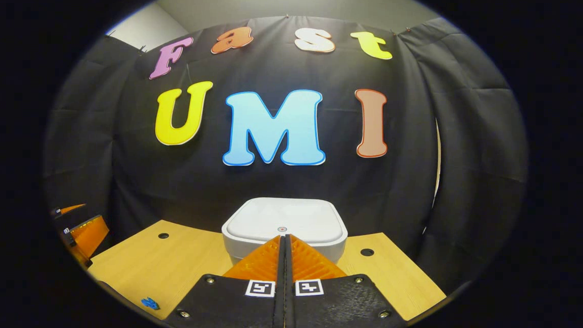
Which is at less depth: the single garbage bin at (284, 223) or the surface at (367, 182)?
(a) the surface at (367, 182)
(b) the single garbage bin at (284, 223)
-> (b)
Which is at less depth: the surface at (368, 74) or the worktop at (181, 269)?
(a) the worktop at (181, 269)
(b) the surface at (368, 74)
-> (a)
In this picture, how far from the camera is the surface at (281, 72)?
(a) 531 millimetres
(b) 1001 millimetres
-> (a)
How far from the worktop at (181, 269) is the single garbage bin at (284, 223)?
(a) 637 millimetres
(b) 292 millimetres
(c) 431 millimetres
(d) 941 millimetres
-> (c)
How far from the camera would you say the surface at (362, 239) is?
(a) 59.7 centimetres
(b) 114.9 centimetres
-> (a)
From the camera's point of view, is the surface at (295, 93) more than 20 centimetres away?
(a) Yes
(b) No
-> (a)
